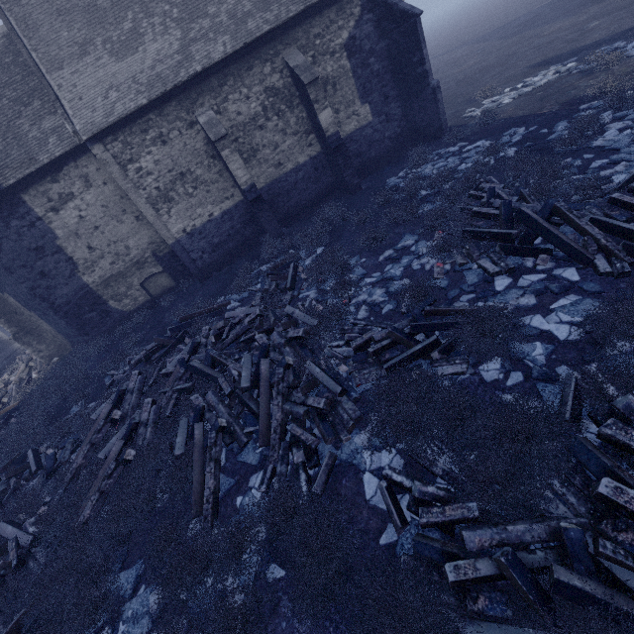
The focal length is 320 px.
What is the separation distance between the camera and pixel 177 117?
1260 cm

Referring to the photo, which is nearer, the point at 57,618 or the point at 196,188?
the point at 57,618

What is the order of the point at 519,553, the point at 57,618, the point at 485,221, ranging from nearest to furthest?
the point at 519,553
the point at 57,618
the point at 485,221

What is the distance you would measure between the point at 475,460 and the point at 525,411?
917 mm

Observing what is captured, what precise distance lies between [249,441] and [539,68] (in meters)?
22.5

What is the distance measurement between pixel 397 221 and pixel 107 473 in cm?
1034

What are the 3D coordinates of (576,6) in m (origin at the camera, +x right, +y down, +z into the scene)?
(19.77, -23.70, 24.19)

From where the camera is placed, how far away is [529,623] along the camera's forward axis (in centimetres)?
283

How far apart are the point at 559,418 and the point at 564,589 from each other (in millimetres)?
1723

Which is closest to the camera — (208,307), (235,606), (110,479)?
(235,606)

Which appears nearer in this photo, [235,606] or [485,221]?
[235,606]

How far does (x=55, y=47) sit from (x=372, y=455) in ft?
58.0

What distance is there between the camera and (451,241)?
822 centimetres

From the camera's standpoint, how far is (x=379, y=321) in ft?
23.4

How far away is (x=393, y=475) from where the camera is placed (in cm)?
448

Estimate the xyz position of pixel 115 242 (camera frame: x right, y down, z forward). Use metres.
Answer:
(-9.10, -3.38, 14.30)

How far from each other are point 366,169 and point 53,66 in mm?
13132

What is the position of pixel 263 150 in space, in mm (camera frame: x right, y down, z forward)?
(-2398, -7413, 14078)

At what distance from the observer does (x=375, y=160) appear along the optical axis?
15.9m

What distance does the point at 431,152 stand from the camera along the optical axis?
14.5 metres

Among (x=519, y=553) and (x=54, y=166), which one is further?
(x=54, y=166)

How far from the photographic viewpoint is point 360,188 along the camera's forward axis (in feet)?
49.4

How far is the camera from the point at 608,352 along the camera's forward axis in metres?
4.46
